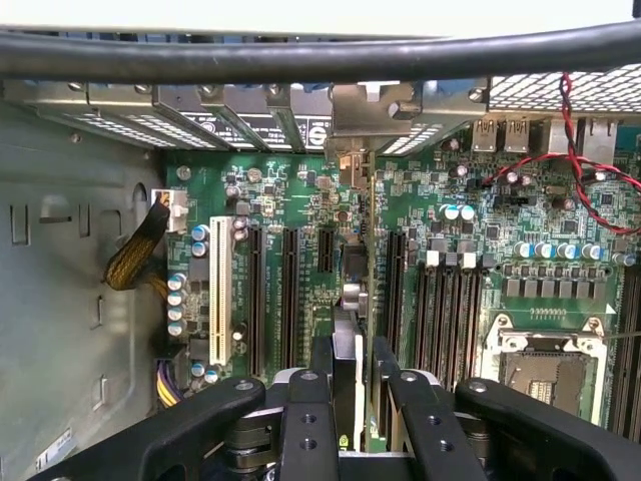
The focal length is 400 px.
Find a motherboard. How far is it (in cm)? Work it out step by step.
Location: (499, 285)
Edge pixels: (168, 253), (625, 291)
Span in pixels = √((625 − 168)² + (291 − 253)²) = 459 px
True span ≈ 27.6 cm
Distance from the camera = focal length × true span / span in pixels = 400 × 27.6 / 459 = 24.1 cm
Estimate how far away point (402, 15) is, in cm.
7.6
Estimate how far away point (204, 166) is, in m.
0.23
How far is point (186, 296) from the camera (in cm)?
23.6
